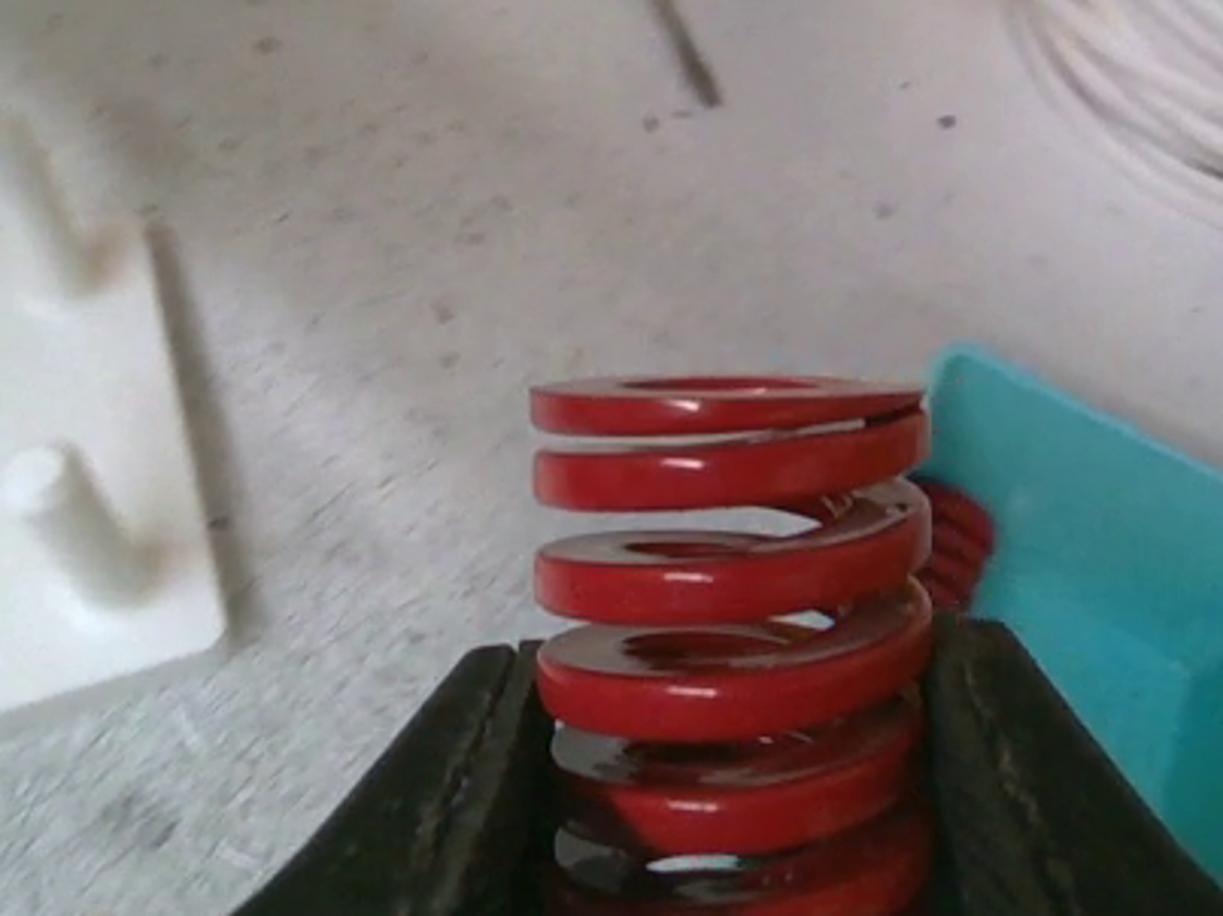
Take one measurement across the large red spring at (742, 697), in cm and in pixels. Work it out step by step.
Real span ≈ 2.8 cm
Edges: (541, 697), (914, 697)
Span in pixels = 914 - 541 = 373 px
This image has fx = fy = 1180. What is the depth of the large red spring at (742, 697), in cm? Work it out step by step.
Depth = focal length × real span / span in pixels = 1180 × 2.8 / 373 = 8.9 cm
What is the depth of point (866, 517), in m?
0.090
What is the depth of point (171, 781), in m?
0.243
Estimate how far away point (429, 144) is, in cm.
34.9
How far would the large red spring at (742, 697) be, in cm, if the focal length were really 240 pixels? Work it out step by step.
Depth = focal length × real span / span in pixels = 240 × 2.8 / 373 = 1.8 cm
